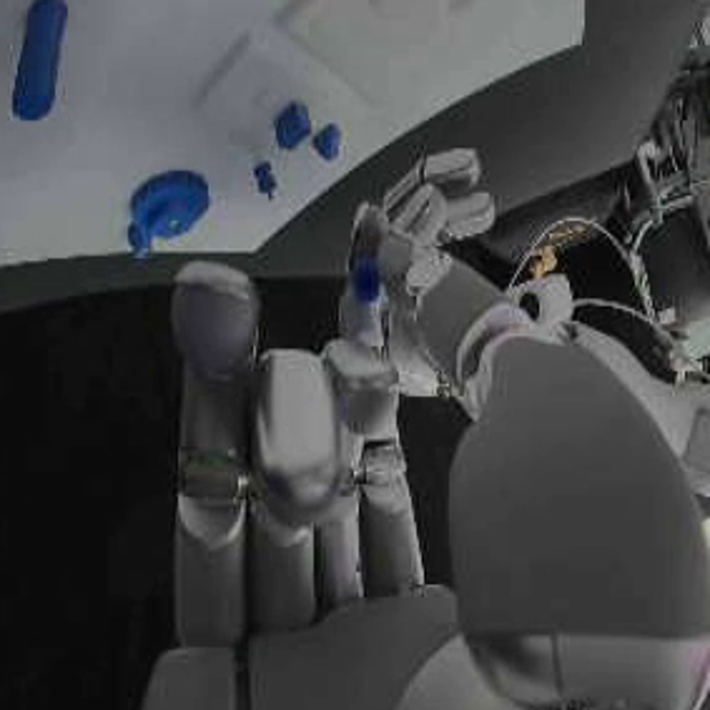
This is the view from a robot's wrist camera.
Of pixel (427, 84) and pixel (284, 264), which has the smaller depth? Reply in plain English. Pixel (427, 84) is nearer the lens.
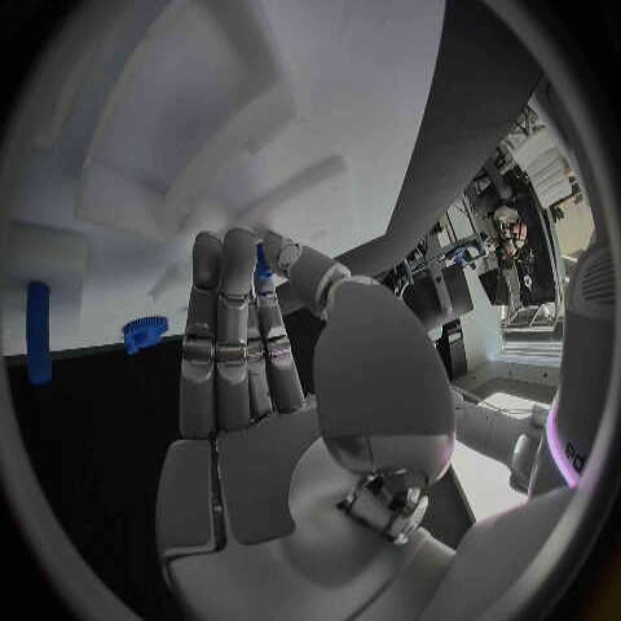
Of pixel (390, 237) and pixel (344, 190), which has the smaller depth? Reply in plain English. Pixel (344, 190) is nearer the lens.
